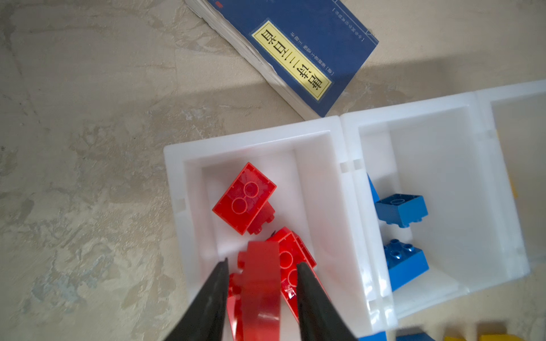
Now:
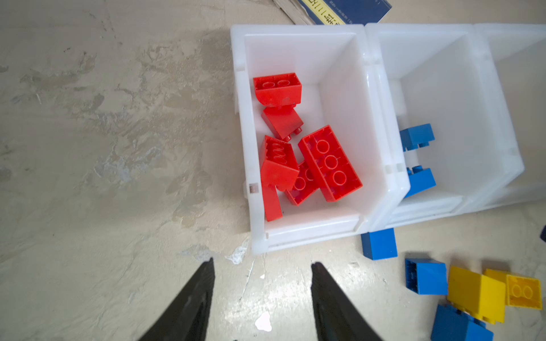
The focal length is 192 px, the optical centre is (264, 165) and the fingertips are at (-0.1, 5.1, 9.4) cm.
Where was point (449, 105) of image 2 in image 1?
[446, 180]
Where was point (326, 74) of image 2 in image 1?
[302, 147]
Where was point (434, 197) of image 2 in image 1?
[428, 287]
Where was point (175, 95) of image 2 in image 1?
[122, 186]
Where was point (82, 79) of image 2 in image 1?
[3, 182]
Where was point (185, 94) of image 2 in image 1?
[134, 184]
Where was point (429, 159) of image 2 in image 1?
[422, 232]
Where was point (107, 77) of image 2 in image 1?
[35, 175]
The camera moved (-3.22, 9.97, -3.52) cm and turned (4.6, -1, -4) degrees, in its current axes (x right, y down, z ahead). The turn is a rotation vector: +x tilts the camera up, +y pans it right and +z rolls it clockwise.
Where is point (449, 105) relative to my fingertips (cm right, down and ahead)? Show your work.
In image 1: (446, 180)
Lens distortion: small
With the camera's turn undone = (446, 180) rotated by (-4.6, 1, 4) degrees = (453, 209)
Disparity in y = 209 - 105 = 104 px
Pixels from centre = 209 - 165 = 44 px
Depth = (focal length × move down - pixels from centre × move ahead) / disparity = (192 × 9.97 - 44 × (-3.52)) / 104 = (1914.24 - (-154.88)) / 104 = 2069.12 / 104 = 19.9 cm
Right of the camera ≈ 19.3 cm
Down from the camera ≈ -5.9 cm
Offset = (right, down, depth) - fingertips = (19.3, -5.9, 19.9) - (-0.1, 5.1, 9.4) = (19.4, -11.0, 10.5) cm
Between the fingers? no
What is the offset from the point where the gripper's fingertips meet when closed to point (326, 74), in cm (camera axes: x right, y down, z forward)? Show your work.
In image 1: (302, 147)
Lens distortion: small
With the camera's turn undone = (302, 147) rotated by (-4.6, 1, 4) degrees = (306, 165)
Disparity in y = 165 - 74 = 91 px
Pixels from centre = 165 - 165 = 0 px
Depth = (focal length × move down - pixels from centre × move ahead) / disparity = (192 × 9.97 - 0 × (-3.52)) / 91 = (1914.24 - 0) / 91 = 1914.24 / 91 = 21.0 cm
Right of the camera ≈ 6.8 cm
Down from the camera ≈ -9.3 cm
Offset = (right, down, depth) - fingertips = (6.8, -9.3, 21.0) - (-0.1, 5.1, 9.4) = (6.9, -14.4, 11.6) cm
Between the fingers? no
